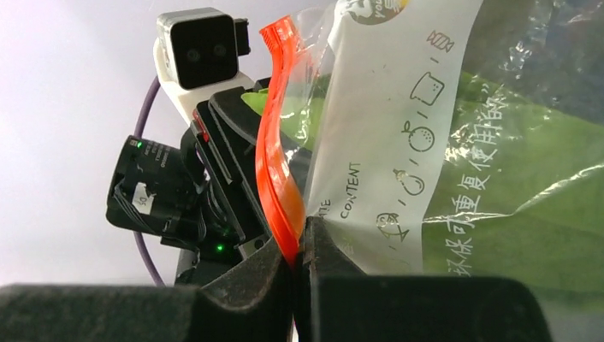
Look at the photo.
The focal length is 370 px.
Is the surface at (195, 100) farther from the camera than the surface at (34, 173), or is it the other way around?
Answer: surface at (34, 173)
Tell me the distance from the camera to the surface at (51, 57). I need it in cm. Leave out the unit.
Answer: 55.3
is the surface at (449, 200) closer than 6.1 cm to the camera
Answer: no
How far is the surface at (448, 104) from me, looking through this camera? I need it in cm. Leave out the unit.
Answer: 15.3
